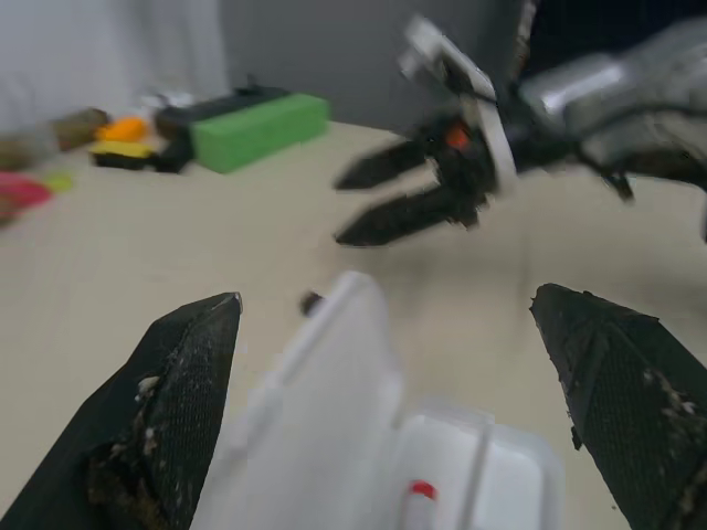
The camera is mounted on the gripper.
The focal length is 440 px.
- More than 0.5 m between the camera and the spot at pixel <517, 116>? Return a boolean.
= False
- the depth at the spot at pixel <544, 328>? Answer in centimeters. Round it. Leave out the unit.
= 10
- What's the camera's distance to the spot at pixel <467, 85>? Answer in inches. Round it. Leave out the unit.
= 9
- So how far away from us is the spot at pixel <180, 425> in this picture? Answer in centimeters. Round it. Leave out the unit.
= 7
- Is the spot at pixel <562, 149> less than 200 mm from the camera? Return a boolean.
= False
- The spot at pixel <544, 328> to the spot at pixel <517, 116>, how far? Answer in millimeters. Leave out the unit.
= 203
